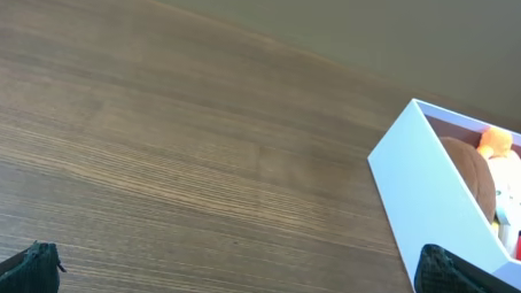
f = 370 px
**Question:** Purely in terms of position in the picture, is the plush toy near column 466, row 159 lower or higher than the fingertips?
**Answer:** higher

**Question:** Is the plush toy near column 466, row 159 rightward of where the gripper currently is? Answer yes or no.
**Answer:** yes

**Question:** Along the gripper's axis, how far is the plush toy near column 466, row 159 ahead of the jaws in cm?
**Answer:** 21.8 cm

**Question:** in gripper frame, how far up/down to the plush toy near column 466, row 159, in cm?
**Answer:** down 9.8 cm

